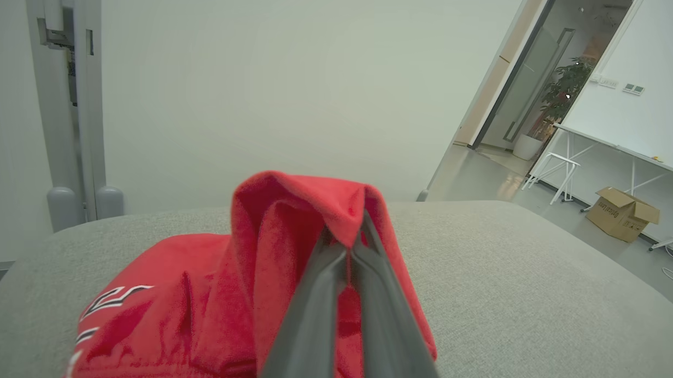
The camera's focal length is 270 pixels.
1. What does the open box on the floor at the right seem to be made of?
It seems to be made of brown cardboard.
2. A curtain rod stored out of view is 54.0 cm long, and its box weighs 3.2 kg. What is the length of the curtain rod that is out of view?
The curtain rod is 54.0 cm long.
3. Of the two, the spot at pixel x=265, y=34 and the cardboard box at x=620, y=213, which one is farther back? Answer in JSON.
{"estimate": "cardboard box at x=620, y=213"}
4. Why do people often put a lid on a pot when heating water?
A lid traps heat and steam, so the water boils faster.
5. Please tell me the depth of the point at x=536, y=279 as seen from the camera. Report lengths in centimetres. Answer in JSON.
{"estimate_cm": 41.0}
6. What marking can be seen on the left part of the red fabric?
White lettering or stripes
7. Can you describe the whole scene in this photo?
A gripper holds up part of a red cloth item that rests on a speckled grey surface. Behind it is a large pale panel, and to the right are an open cardboard box on the floor, a white board on a stand and a doorway with a potted plant.
